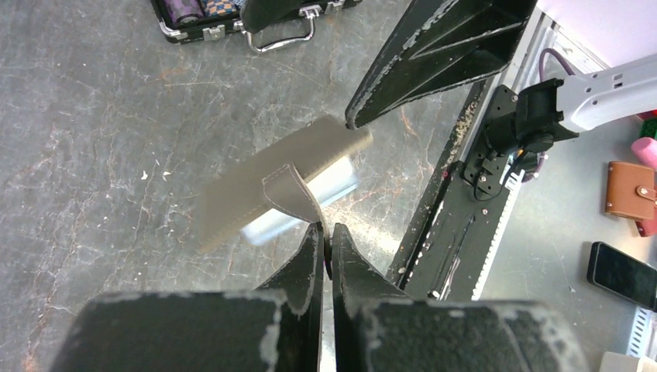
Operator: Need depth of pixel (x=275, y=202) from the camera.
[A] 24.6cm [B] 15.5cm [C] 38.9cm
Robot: B
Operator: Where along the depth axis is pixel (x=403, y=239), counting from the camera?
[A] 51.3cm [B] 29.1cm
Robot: A
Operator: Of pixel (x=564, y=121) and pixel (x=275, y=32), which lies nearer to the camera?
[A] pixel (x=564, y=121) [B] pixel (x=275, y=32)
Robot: A
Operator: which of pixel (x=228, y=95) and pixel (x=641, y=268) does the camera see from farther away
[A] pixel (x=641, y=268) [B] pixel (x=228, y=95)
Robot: A
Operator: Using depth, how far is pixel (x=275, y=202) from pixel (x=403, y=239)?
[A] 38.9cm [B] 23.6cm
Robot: A
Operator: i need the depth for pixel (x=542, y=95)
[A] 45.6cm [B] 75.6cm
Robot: A
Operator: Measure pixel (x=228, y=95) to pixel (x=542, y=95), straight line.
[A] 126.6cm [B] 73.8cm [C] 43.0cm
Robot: C
